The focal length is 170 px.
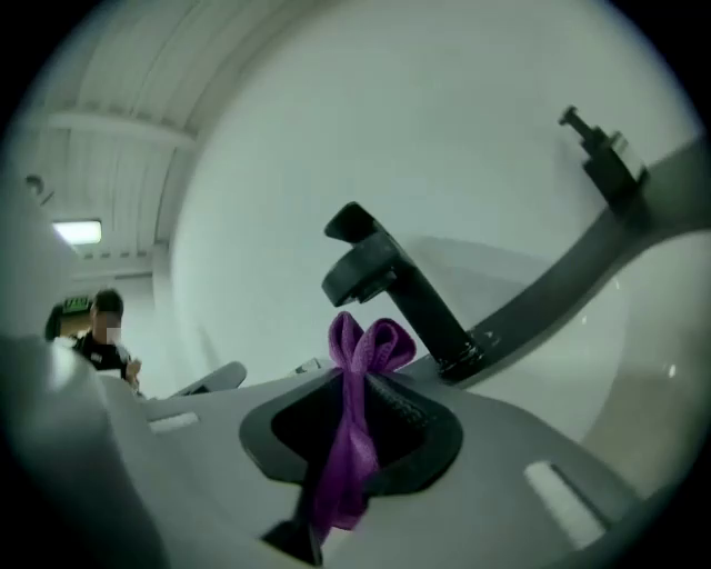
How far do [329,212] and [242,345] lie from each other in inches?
19.43

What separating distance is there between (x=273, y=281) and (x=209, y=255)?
1.523ft

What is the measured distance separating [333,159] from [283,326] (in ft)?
1.213

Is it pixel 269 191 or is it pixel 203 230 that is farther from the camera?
pixel 203 230

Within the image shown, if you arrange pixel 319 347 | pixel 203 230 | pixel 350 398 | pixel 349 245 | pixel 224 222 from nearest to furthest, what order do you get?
pixel 350 398
pixel 349 245
pixel 319 347
pixel 224 222
pixel 203 230

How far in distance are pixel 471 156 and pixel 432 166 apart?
0.059m

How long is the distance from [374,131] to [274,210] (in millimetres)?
272

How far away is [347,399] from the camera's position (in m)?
0.097

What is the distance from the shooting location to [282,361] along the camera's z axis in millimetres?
381

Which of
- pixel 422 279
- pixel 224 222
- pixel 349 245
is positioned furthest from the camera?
pixel 224 222

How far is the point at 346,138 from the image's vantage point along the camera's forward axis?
260 mm

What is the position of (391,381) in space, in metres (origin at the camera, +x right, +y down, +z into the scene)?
(0.019, 0.054, 0.083)

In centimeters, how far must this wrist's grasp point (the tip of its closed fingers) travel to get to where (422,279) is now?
10.6

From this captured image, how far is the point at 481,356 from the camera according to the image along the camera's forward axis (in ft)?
0.420

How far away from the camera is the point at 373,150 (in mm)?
241

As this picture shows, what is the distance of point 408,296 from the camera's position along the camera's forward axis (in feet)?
0.542

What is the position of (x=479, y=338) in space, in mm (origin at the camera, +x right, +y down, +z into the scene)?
(137, 62, 158)

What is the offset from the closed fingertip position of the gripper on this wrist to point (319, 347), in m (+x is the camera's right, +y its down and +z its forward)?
(-0.070, 0.079, 0.220)

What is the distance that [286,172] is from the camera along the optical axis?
33.4cm

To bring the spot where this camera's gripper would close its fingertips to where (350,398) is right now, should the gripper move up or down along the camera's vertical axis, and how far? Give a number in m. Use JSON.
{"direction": "down", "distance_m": 0.023}

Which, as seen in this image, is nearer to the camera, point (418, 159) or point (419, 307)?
point (419, 307)

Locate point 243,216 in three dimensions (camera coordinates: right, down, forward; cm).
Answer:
(-33.1, -19.5, 41.8)

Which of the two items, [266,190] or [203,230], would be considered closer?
[266,190]

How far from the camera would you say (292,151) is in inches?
12.68

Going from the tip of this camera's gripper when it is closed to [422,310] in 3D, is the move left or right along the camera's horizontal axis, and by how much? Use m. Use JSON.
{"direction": "right", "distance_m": 0.073}

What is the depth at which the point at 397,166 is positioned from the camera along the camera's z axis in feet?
0.748

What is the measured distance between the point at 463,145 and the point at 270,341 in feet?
1.842
